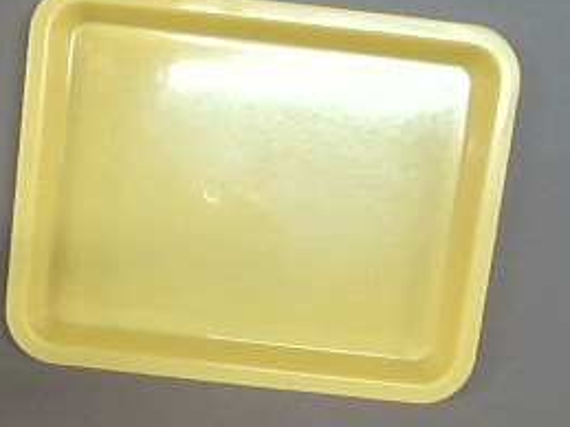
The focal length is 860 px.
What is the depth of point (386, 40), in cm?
58.3
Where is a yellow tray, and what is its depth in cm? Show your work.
Position in the image: (260, 194)
Endpoints: (18, 165), (498, 222)
Apparent size = √((498 - 18)² + (222 - 165)²) = 483 px
True size ≈ 33.3 cm
Depth = focal length · true size / apparent size = 860 · 33.3 / 483 = 59.3 cm
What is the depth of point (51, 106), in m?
0.593
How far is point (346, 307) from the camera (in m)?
0.620
